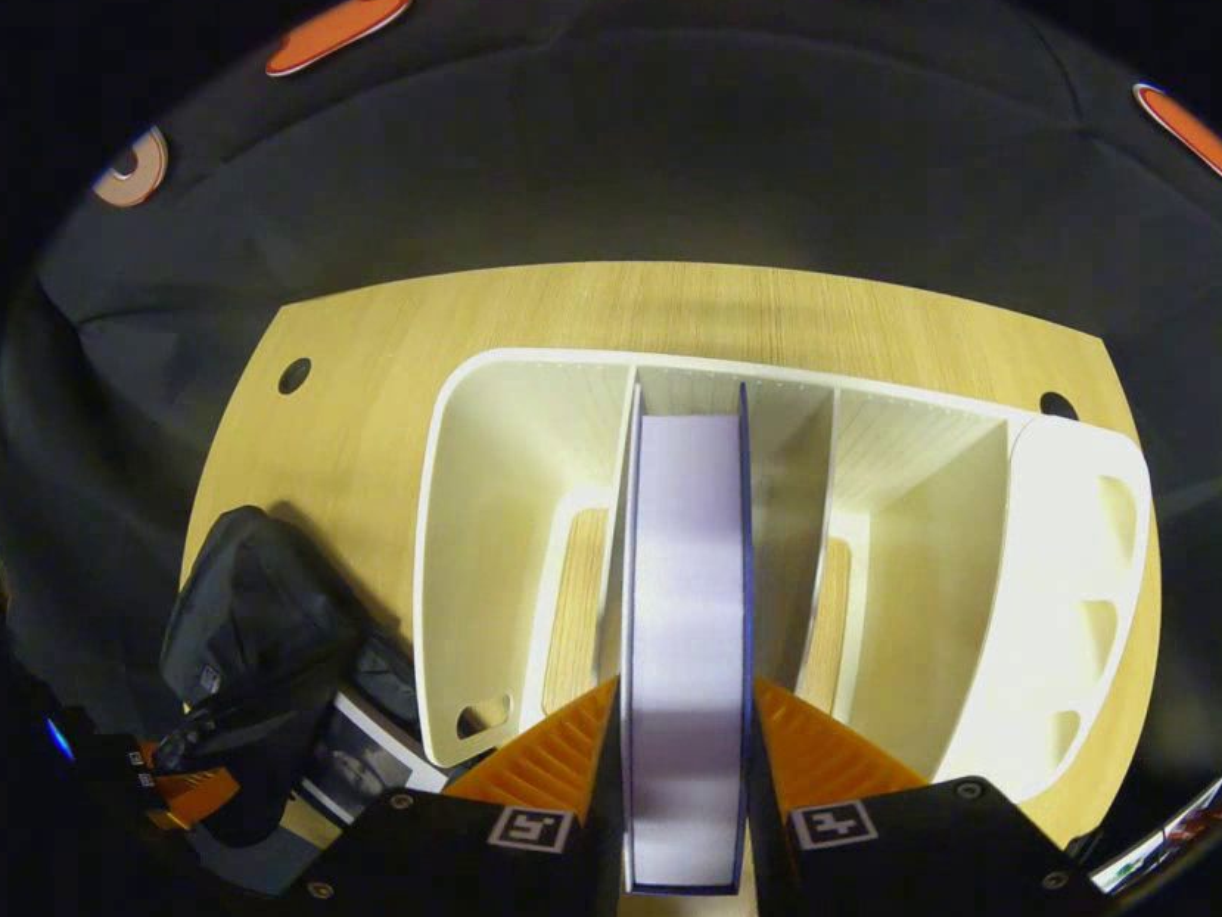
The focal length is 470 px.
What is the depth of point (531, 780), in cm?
8.7
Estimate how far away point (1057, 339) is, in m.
0.36
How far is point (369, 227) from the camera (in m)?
0.31
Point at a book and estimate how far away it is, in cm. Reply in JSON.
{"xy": [683, 605], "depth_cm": 14.1}
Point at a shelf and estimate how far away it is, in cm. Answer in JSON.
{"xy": [493, 443], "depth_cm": 22.8}
